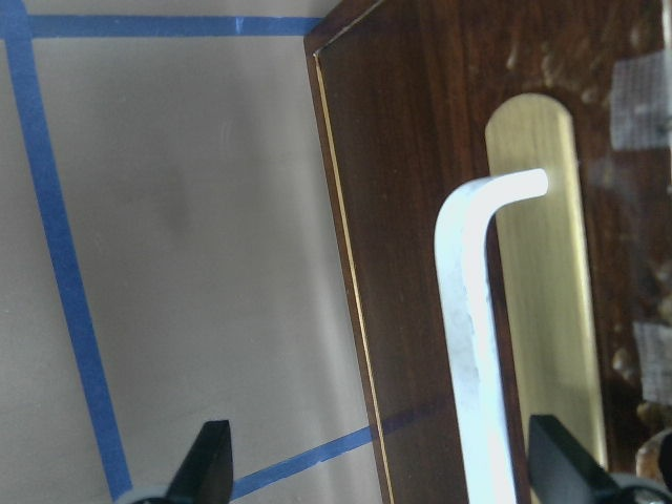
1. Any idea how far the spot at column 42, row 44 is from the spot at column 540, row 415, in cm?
Approx. 25.3 cm.
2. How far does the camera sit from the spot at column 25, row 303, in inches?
Approx. 8.9 in.
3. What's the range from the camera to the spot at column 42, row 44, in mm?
Approx. 223 mm.
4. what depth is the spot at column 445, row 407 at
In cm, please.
Approx. 22.9 cm.
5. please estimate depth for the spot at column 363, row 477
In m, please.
Approx. 0.315 m.
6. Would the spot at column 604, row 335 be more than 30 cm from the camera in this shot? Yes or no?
No.
